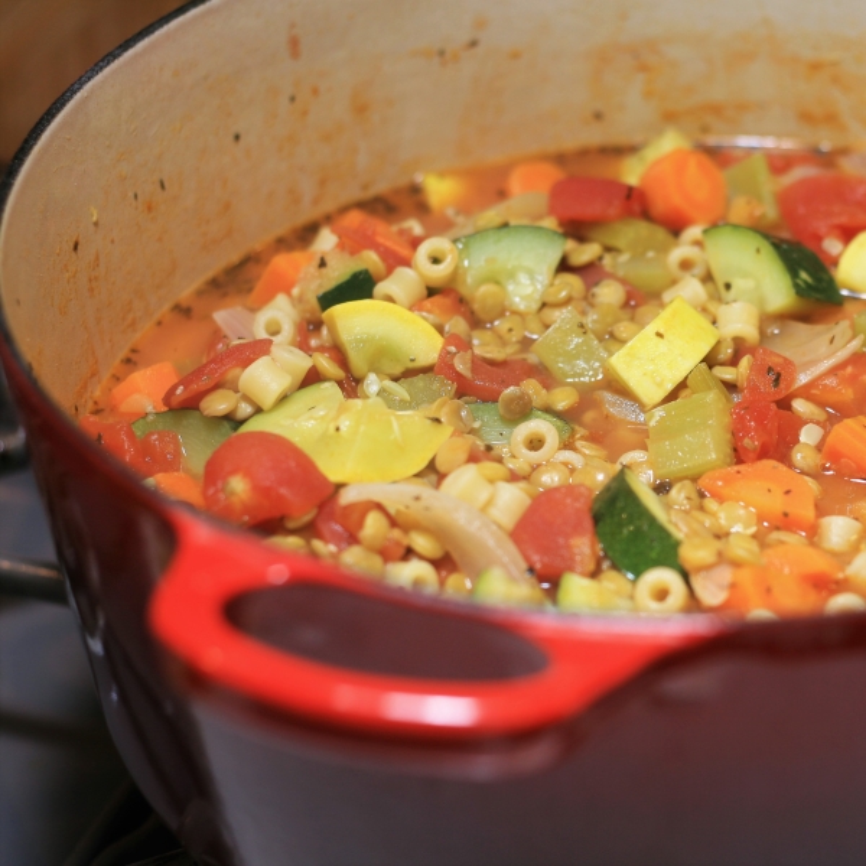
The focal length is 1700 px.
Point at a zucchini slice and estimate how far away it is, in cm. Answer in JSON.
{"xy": [767, 270], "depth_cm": 37.7}
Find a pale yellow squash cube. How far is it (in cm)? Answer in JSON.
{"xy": [663, 352], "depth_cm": 35.5}
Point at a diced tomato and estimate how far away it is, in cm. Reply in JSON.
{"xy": [261, 479], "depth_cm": 31.0}
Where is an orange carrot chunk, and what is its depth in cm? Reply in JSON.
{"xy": [785, 582], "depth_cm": 30.9}
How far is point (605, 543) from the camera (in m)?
0.314
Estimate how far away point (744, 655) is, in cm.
23.4
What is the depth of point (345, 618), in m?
0.240
